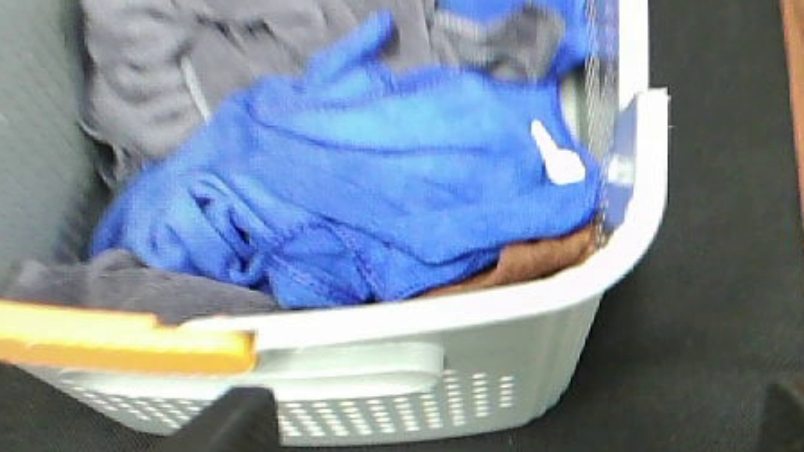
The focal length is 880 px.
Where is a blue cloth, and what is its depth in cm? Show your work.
Location: (352, 182)
Endpoints: (152, 266), (555, 86)
Size in pixels = √((555 − 152)² + (266 − 86)²) = 441 px
True size ≈ 20.3 cm
Depth = focal length × true size ÷ size in pixels = 880 × 20.3 ÷ 441 = 40.5 cm
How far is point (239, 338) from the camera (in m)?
0.253
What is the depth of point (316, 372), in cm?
28.2
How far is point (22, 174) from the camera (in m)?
0.394
